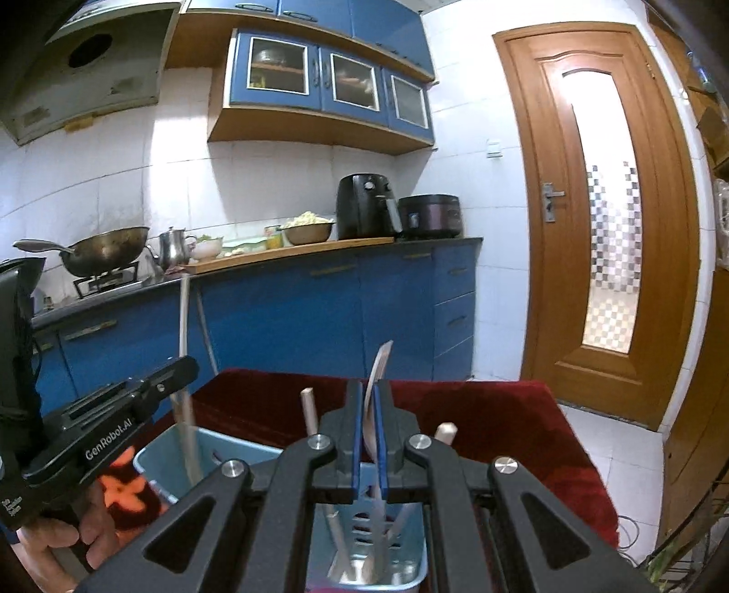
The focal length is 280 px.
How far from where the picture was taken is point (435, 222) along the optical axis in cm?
119.3

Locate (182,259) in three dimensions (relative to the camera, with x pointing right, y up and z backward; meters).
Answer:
(-0.647, 0.201, -0.820)

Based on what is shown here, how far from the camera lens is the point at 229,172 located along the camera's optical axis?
0.948 meters

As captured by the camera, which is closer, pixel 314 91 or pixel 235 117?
pixel 235 117

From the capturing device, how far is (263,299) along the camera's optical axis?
0.659 metres

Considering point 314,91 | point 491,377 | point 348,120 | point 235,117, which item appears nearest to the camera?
point 235,117

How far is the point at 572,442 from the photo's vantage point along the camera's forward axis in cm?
22.8

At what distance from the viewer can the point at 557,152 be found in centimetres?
85.2

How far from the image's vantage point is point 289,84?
0.725m

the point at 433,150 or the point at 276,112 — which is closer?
the point at 276,112

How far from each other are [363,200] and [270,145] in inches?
20.36

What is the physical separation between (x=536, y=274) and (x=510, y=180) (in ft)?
1.501

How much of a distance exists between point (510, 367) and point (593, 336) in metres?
0.491

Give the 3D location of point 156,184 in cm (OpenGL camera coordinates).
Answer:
(-80.1, 50.6, -76.3)

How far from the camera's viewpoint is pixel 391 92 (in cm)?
102.3

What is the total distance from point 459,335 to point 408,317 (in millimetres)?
435

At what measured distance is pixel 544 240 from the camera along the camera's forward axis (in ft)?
3.407
